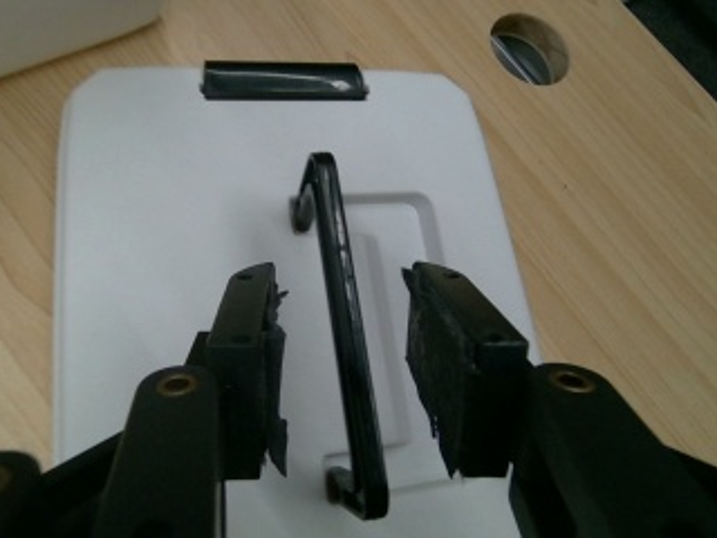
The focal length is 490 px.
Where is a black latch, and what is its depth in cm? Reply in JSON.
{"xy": [283, 79], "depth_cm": 20.4}
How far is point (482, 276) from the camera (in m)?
0.197
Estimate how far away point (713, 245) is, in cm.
25.6
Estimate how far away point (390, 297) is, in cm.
19.0
